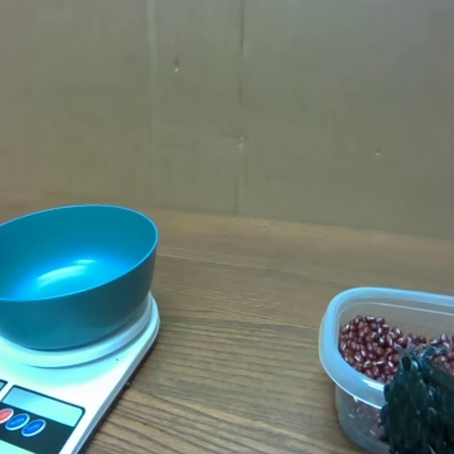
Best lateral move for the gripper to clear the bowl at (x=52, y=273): right.
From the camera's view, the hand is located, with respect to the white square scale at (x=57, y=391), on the right.
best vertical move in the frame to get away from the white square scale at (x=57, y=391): up
